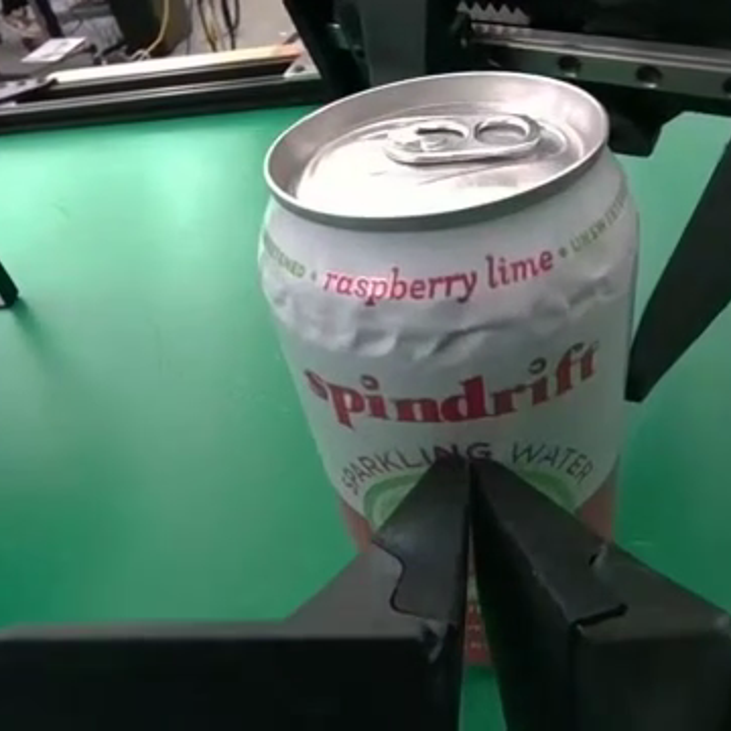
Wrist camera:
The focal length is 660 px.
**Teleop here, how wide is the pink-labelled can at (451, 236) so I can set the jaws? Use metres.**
Approx. 0.056 m.

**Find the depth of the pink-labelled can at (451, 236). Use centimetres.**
Approx. 8.8 cm.

